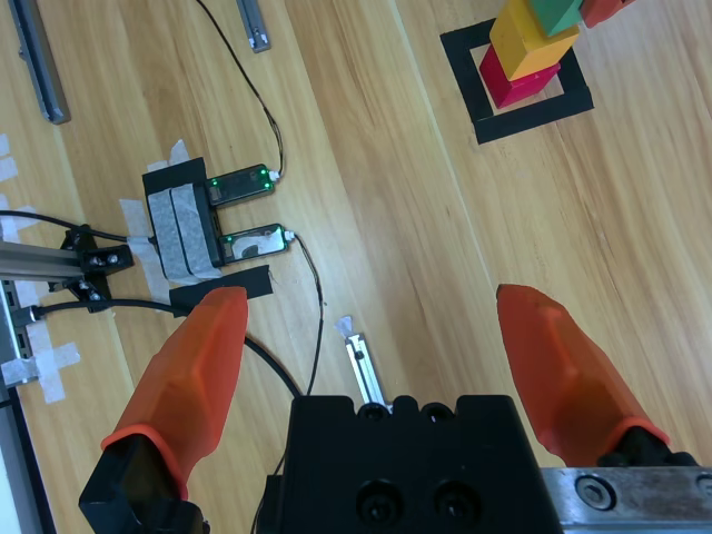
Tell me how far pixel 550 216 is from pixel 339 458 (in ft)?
1.130

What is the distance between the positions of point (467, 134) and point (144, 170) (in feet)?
0.925

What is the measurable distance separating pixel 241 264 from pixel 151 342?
0.103 meters

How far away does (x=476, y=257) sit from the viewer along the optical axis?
365 millimetres

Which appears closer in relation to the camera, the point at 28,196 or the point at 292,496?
the point at 292,496

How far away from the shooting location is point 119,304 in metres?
0.367

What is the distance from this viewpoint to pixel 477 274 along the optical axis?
1.196 ft

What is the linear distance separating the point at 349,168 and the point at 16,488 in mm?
392

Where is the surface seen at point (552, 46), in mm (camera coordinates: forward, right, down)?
(292, 133, -156)

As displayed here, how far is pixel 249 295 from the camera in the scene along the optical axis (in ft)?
1.219

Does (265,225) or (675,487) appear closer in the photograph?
(675,487)

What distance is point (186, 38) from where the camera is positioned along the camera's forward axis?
382 millimetres

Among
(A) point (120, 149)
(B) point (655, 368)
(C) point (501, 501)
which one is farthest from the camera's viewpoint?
(A) point (120, 149)

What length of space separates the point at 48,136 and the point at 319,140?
243 mm

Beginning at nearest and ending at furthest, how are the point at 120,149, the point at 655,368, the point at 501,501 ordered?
the point at 501,501
the point at 655,368
the point at 120,149

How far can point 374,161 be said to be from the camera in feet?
1.219

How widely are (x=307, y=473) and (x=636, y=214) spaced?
15.25 inches

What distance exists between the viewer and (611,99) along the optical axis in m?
0.365

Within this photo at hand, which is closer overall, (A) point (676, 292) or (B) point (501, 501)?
(B) point (501, 501)

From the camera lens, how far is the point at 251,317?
0.371 m

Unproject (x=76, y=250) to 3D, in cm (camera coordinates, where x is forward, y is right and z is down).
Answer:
(35.3, -22.9, -2.1)

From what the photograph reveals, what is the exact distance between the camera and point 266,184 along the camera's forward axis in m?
0.362

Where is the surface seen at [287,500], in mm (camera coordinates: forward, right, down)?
(67, -11, 35)
